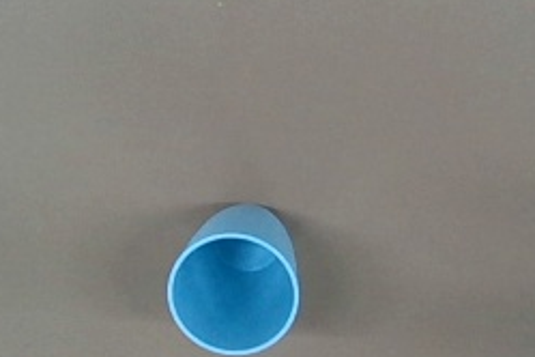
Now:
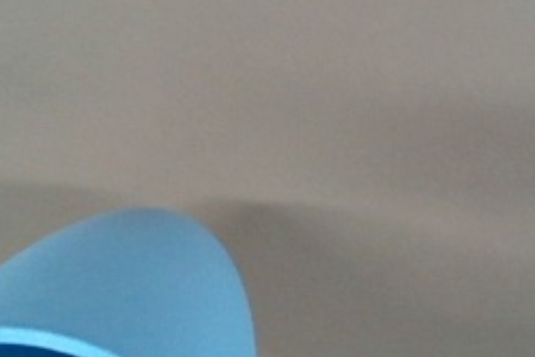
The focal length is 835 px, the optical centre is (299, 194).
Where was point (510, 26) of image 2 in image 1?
[378, 73]
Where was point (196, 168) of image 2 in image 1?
[225, 143]
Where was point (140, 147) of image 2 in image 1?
[197, 132]
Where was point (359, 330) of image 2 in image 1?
[308, 228]
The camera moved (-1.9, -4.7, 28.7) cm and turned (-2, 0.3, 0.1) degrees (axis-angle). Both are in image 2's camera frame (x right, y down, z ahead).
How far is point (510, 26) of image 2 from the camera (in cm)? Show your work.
Match in image 1: (378, 73)
Lens distortion: small
With the camera's turn undone = (378, 73) rotated by (2, -0.3, -0.1) degrees = (374, 43)
Parallax in x = 374 - 510 = -136 px
Pixels from centre = 374 - 299 = 75 px
Depth = (focal length * move right - pixels from centre * move ahead) / parallax = (835 * (-1.9) - 75 * 28.7) / (-136) = (-1586.5 - 2152.5) / (-136) = -3739 / (-136) = 27.5 cm
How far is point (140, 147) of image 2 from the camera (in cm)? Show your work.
Match in image 1: (197, 132)
Lens distortion: small
With the camera's turn undone = (197, 132) rotated by (2, -0.3, -0.1) degrees = (192, 103)
Parallax in x = 192 - 140 = 52 px
Pixels from centre = 192 - 299 = -107 px
Depth = (focal length * move right - pixels from centre * move ahead) / parallax = (835 * (-1.9) - (-107) * 28.7) / 52 = (-1586.5 - (-3070.9)) / 52 = 1484.4 / 52 = 28.5 cm
